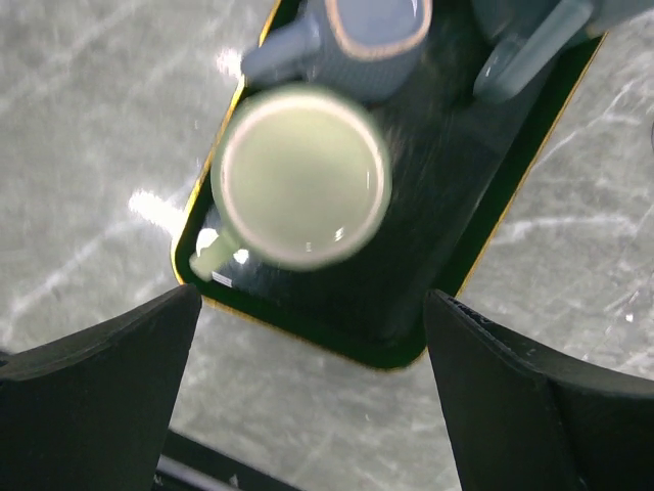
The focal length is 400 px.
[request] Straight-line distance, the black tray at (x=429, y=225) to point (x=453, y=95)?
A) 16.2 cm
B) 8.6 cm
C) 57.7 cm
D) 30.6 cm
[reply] B
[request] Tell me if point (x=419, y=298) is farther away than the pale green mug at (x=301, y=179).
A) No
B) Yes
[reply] B
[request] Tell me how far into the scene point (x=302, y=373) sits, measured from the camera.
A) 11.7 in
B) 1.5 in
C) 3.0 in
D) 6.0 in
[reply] A
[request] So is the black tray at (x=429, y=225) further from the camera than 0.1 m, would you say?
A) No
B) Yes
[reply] B
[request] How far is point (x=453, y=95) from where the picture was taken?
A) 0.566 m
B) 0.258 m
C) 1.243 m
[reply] B
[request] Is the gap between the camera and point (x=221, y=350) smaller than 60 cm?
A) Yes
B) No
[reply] A
